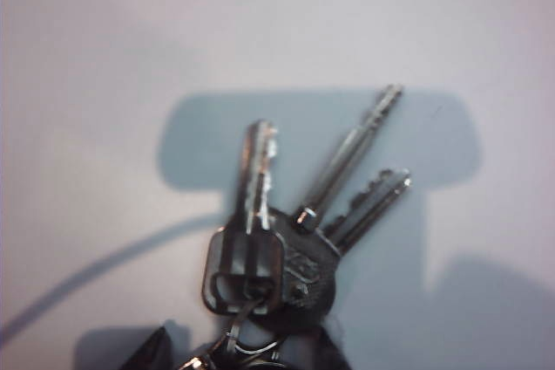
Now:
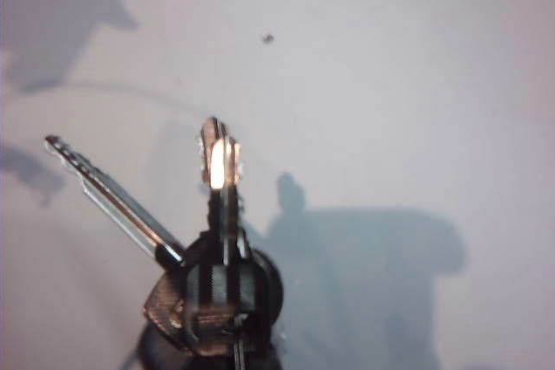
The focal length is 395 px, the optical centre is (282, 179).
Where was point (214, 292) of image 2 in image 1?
moved
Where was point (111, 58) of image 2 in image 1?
out of view
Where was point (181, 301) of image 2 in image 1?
on the gripper
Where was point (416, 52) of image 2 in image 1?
out of view
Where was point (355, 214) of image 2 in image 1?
[269, 89]
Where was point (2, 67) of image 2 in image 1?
out of view
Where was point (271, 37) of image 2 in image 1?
out of view
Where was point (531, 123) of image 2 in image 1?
out of view
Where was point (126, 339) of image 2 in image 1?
out of view
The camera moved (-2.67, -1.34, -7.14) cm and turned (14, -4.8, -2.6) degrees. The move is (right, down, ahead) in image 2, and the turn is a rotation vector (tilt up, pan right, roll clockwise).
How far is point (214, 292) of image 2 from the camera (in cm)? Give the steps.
Same point in image 1: it moved, so can't triangulate
Depth by eye ≈ 8.9 cm
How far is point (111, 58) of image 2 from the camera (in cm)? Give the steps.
Same point in image 1: out of view, so can't triangulate
Depth by eye ≈ 21.0 cm
